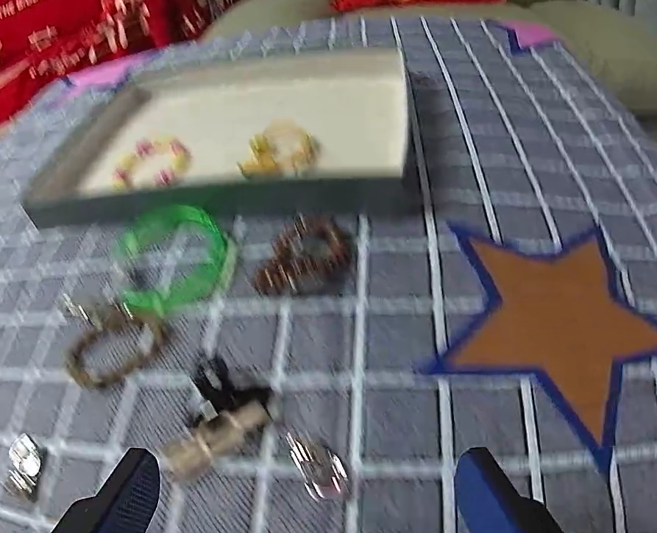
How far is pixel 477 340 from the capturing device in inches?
8.26

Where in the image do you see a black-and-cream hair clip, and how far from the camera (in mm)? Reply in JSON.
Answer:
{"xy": [218, 423], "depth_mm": 190}

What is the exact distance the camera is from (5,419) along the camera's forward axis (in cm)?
20.6

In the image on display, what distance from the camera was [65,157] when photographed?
0.346m

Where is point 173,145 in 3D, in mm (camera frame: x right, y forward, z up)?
(-128, 356, 105)

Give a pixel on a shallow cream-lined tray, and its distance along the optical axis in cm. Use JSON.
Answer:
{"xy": [243, 196], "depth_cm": 27.2}

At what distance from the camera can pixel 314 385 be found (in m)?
0.203

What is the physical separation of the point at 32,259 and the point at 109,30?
84.5 centimetres

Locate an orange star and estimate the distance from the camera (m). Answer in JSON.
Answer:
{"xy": [552, 328], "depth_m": 0.210}

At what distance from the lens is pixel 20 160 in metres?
0.429

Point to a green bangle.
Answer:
(174, 258)

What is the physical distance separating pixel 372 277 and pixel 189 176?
0.169 meters

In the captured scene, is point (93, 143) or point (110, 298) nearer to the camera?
point (110, 298)

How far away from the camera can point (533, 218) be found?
0.864 feet

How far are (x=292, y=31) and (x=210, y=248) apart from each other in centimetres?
40.2

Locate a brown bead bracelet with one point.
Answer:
(307, 258)

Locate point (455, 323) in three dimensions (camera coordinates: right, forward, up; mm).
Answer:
(63, 218, -27)

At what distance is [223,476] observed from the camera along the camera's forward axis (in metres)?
0.178

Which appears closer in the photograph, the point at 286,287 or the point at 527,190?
the point at 286,287

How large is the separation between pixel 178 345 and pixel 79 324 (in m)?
0.077

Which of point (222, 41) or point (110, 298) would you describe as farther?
point (222, 41)

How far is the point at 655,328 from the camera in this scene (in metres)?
0.202
